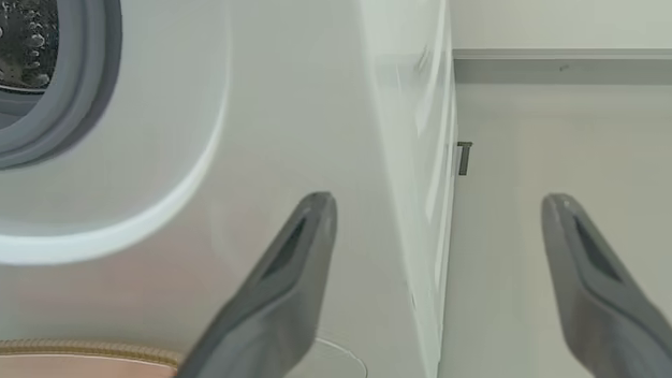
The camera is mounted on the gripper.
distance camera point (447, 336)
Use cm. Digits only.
53.9
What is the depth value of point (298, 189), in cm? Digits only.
31.0
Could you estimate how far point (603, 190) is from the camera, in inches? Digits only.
25.4
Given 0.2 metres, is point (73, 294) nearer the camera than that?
nope
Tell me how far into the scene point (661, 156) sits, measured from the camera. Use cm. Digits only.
67.5
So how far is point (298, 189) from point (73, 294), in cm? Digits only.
22.8
